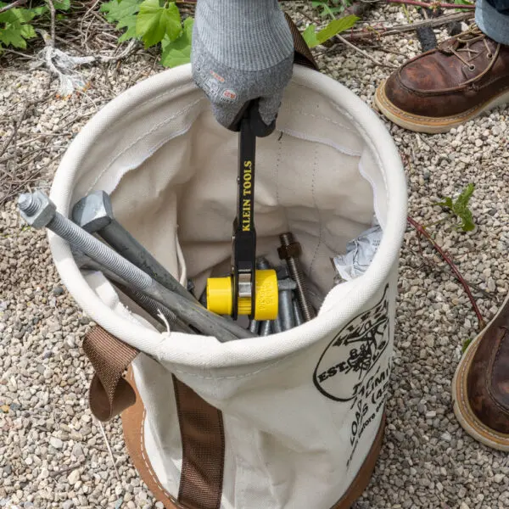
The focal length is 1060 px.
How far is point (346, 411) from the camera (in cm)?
102.7
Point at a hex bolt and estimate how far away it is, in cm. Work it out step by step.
Position in the image: (125, 269)
Edge pixels: (19, 199), (250, 337)
Span in pixels = √((250 − 19)² + (337 − 199)²) = 269 px
Physical span ≈ 23.0 cm
Distance from the camera = focal length × physical span / span in pixels = 1060 × 23.0 / 269 = 90.6 cm
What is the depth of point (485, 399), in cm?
126.0
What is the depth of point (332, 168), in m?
1.101
